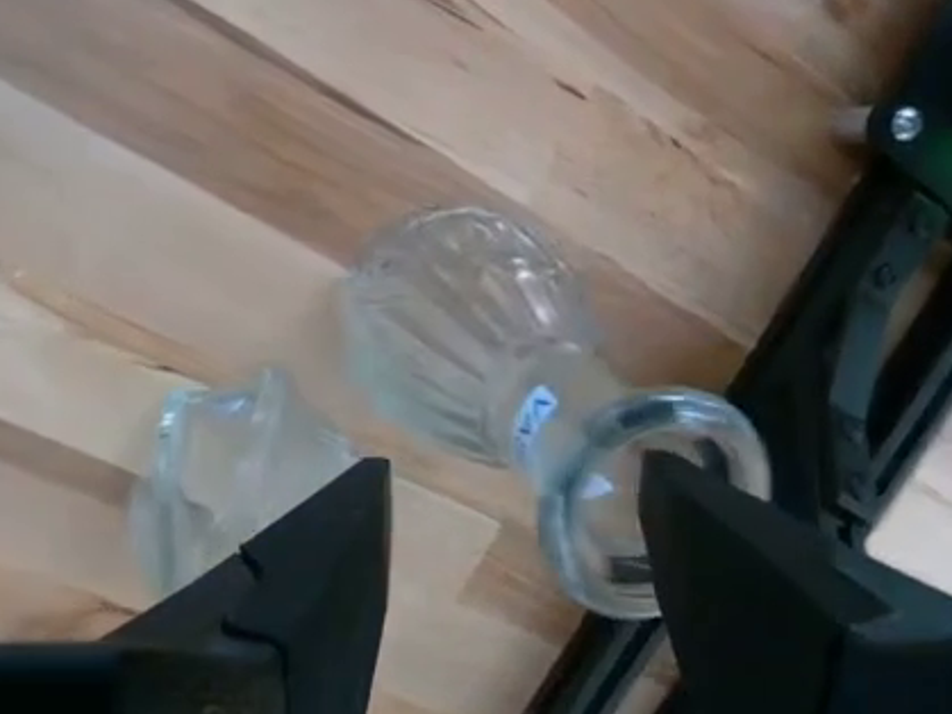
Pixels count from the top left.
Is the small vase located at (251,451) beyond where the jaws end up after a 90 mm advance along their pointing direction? yes
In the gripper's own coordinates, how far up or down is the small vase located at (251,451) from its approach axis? down: 55 mm
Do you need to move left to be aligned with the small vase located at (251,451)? yes
